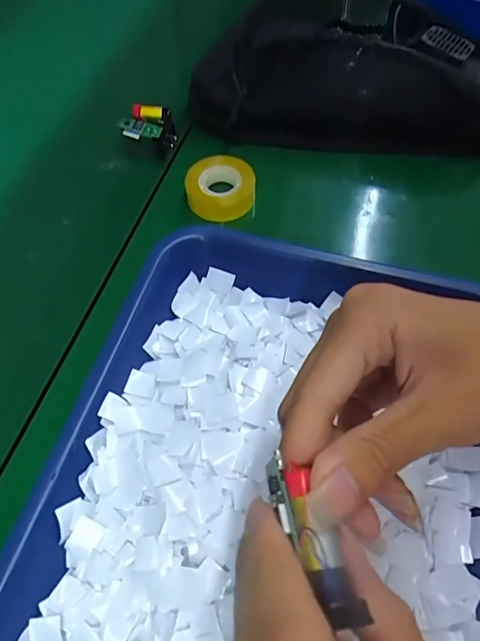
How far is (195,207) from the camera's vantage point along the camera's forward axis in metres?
0.358

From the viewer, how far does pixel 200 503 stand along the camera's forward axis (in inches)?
8.95

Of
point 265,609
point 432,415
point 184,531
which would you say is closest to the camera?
point 265,609

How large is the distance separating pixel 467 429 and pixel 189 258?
216 millimetres

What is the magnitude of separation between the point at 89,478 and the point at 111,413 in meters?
0.036

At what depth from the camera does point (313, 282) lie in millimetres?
304

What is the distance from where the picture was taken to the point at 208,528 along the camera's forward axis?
0.734 ft

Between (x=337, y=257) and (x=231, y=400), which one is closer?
(x=231, y=400)

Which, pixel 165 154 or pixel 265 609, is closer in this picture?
pixel 265 609

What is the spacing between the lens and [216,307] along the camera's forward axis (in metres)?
0.304

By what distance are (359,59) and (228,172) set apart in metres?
0.147

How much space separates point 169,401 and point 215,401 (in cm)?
2.8

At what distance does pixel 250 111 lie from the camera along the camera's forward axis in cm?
39.0

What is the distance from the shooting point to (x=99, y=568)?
22.5 centimetres

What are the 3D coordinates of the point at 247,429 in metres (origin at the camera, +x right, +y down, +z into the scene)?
(0.004, 0.062, 0.243)

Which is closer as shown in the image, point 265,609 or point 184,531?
point 265,609

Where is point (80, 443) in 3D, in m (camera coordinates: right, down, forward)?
(-0.088, 0.068, 0.237)

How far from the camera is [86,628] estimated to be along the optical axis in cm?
21.5

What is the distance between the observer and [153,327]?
0.944 ft

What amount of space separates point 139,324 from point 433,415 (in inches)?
7.53

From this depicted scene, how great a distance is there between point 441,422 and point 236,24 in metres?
0.386

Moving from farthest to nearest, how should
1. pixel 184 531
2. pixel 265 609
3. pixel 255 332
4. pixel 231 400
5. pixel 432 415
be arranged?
1. pixel 255 332
2. pixel 231 400
3. pixel 184 531
4. pixel 432 415
5. pixel 265 609

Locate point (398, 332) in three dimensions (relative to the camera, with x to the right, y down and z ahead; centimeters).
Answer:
(5.6, 0.4, 15.2)
